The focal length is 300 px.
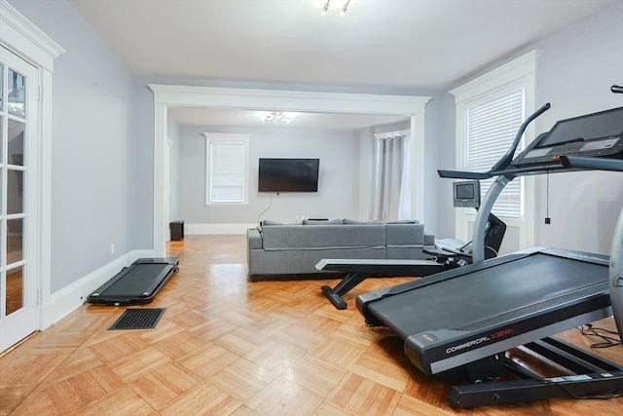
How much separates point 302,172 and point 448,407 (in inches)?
254

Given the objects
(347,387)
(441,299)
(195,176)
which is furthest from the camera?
(195,176)

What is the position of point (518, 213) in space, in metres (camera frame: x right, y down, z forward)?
(2.47, 0.07, 3.60)

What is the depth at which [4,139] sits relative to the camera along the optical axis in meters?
1.88

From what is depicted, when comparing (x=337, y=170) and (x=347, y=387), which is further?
(x=337, y=170)

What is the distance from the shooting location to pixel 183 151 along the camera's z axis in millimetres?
7293

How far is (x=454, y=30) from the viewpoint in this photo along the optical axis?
3.10 m

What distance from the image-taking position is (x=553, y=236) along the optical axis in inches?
125

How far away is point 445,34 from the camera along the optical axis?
3.18m

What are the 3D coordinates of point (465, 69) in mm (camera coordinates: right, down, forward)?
(2090, -1873, 4086)

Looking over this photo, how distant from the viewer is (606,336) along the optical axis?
84.5 inches

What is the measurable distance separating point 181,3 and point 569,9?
11.4 feet

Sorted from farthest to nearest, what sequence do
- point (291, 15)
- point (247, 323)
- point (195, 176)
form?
point (195, 176)
point (291, 15)
point (247, 323)

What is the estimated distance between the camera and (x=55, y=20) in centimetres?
238

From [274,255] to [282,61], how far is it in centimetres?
241

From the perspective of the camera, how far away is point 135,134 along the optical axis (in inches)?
164

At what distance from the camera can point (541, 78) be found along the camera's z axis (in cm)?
331

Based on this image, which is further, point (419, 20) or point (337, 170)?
point (337, 170)

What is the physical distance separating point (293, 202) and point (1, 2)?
6253 millimetres

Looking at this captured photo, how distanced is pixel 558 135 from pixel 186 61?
3913 millimetres

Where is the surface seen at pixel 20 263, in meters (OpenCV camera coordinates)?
(-1.95, 0.37, 2.02)

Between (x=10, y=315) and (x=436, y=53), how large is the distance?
458 cm

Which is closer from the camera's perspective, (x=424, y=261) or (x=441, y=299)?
(x=441, y=299)
